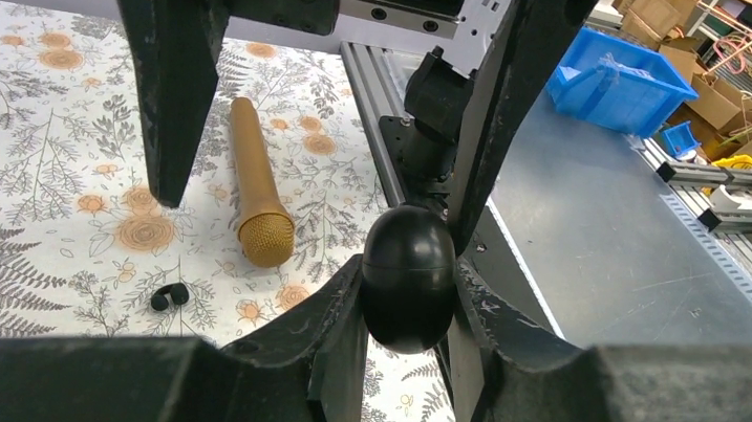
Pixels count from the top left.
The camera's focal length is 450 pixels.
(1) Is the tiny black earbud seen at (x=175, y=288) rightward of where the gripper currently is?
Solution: no
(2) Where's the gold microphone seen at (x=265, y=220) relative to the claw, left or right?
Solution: left
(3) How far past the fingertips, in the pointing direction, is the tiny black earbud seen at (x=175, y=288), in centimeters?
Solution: 9.5
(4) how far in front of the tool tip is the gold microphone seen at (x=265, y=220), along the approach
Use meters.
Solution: 0.155
